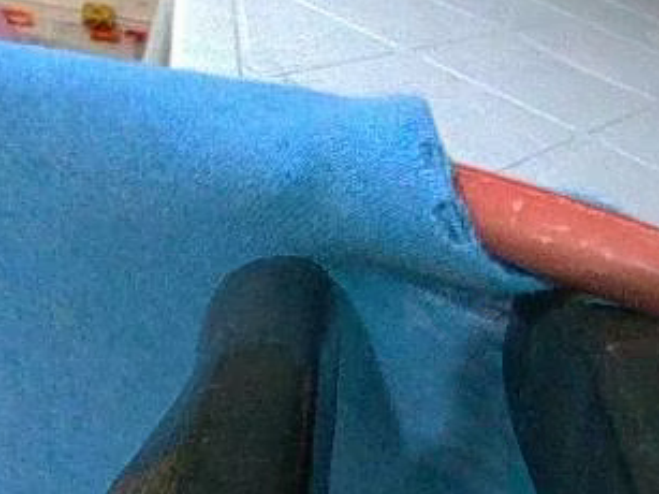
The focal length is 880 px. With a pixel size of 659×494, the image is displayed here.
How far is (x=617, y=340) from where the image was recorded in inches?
2.99

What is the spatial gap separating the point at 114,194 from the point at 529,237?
57 mm

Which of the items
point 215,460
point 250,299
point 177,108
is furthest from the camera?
point 177,108

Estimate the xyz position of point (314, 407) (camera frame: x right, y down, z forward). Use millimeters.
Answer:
(-1, 13, 71)

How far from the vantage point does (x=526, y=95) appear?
51.0 cm

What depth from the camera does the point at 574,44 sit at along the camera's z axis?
626 millimetres

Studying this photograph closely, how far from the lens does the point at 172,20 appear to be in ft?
1.58

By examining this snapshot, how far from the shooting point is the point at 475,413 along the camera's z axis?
0.335 ft

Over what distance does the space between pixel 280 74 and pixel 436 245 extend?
36.4cm

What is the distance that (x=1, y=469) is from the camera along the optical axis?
0.14 m

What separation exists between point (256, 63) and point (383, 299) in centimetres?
36.4

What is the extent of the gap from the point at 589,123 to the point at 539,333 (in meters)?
0.44

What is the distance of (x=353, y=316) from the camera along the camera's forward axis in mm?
102

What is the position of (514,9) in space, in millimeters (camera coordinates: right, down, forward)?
(142, -183, 664)

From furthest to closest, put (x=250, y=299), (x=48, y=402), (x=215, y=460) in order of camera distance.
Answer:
(x=48, y=402) > (x=250, y=299) > (x=215, y=460)

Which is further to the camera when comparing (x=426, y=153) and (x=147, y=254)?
(x=147, y=254)

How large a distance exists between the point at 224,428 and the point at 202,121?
5.2cm

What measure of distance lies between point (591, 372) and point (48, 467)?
0.10 metres

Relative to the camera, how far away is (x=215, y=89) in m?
0.11

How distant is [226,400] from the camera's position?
0.07 metres

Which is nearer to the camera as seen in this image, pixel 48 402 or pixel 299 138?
pixel 299 138

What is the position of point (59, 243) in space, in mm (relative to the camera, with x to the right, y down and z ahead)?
(-38, 0, 123)

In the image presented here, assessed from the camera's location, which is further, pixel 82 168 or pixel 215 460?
pixel 82 168
